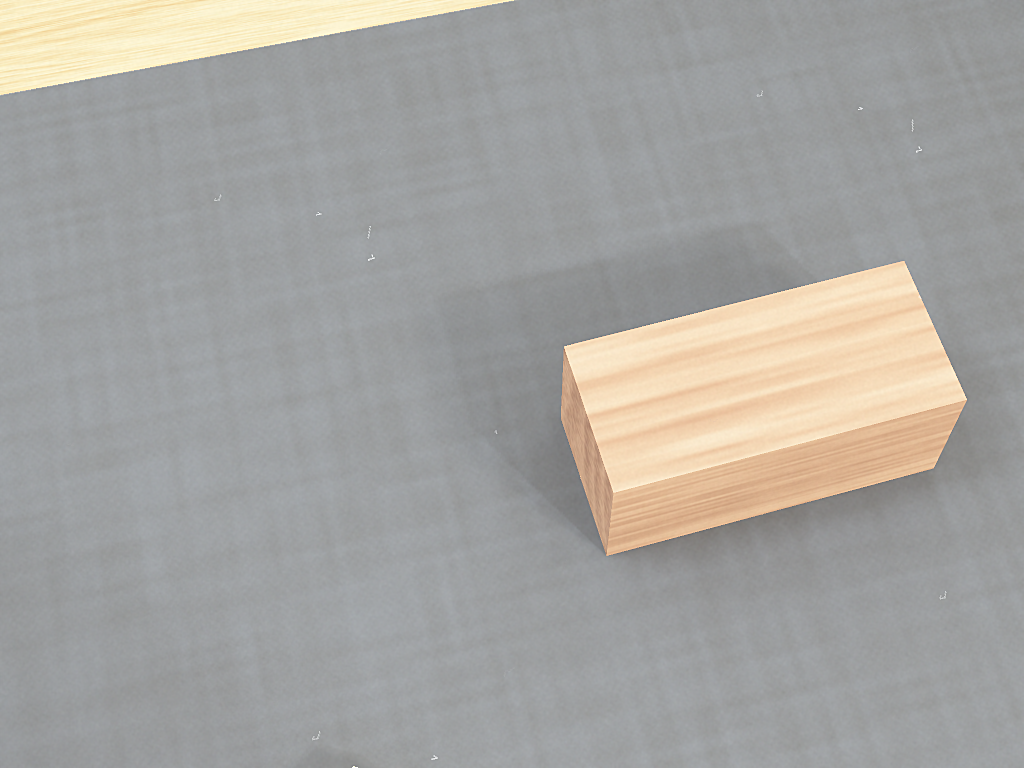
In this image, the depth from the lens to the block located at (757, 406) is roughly 41.1 cm.
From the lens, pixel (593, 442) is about 41.1 cm away.
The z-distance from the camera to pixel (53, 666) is 42.3 cm.
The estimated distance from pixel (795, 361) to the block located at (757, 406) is 1.5 cm.
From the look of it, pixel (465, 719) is 41.6 cm from the camera.
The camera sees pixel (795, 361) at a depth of 41.7 cm.
